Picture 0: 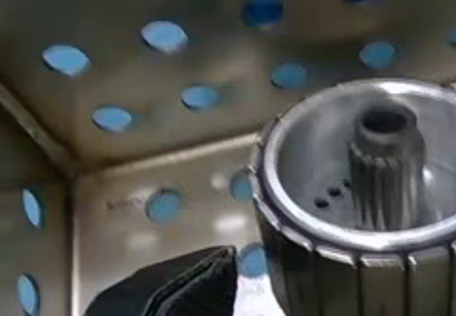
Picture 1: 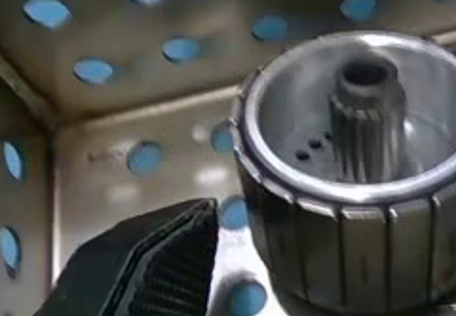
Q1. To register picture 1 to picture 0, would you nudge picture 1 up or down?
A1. down

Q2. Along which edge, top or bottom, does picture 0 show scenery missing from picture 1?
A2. top

